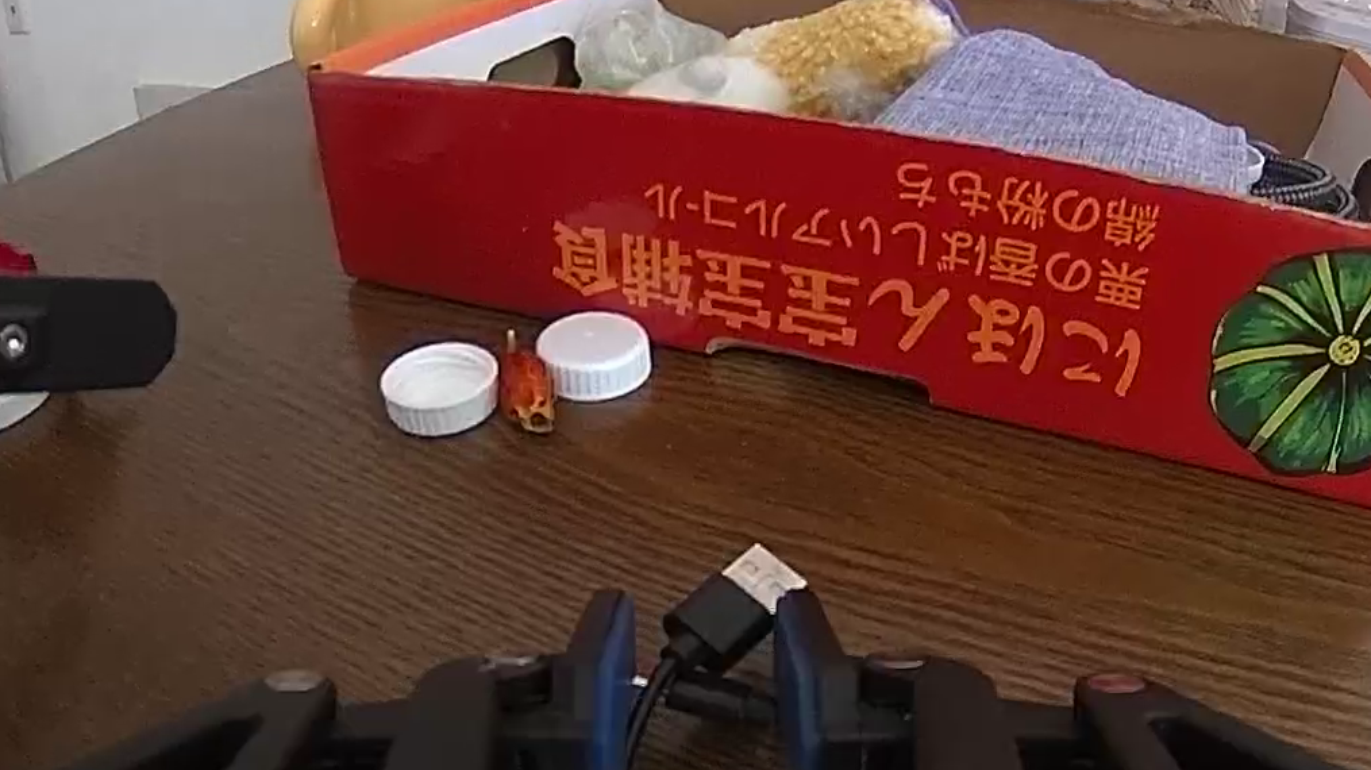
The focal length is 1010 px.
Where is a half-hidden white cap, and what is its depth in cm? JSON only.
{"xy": [592, 355], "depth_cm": 25.4}
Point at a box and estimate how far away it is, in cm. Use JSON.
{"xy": [1214, 331], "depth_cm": 20.3}
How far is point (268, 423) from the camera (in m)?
0.249
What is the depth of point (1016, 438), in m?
0.236
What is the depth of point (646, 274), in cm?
26.0
